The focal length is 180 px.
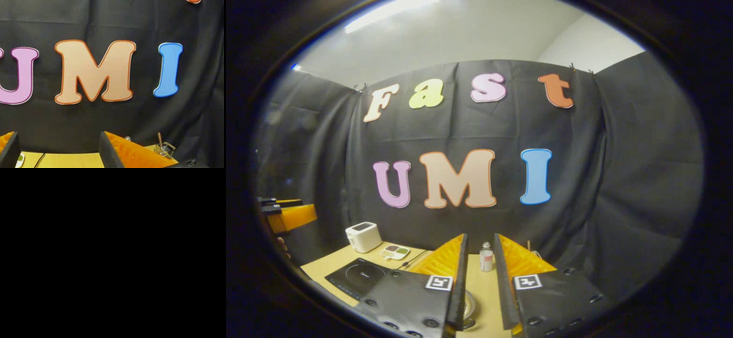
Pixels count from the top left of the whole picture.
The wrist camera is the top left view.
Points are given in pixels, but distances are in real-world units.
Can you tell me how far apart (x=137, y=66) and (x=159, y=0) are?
1.209ft

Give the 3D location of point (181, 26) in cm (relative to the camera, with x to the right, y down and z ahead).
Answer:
(35.8, -29.2, 77.0)

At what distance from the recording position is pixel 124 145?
0.138 metres

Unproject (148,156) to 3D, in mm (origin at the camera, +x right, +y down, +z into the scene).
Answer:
(31, 61, 119)

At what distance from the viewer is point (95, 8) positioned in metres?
0.670

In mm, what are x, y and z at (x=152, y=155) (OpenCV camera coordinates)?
(34, 61, 120)

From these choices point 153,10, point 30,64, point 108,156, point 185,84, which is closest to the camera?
point 108,156

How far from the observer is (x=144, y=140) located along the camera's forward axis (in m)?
0.881

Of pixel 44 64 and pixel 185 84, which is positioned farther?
pixel 185 84

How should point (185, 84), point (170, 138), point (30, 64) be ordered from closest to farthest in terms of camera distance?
point (30, 64) < point (185, 84) < point (170, 138)

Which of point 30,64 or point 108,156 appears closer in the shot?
point 108,156

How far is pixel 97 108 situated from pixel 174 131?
49.0 centimetres

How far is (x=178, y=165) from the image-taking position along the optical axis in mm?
91

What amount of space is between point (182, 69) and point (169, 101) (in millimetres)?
183

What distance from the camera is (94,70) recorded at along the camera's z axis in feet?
2.332

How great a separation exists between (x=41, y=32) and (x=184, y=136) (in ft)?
3.353

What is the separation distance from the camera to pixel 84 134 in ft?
2.556

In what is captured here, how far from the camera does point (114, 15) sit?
692mm

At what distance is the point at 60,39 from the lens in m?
0.659

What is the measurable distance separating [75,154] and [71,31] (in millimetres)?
658

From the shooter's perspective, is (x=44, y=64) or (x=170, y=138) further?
(x=170, y=138)

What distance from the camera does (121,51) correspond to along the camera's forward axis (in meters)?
0.720

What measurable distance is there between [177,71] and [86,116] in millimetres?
483
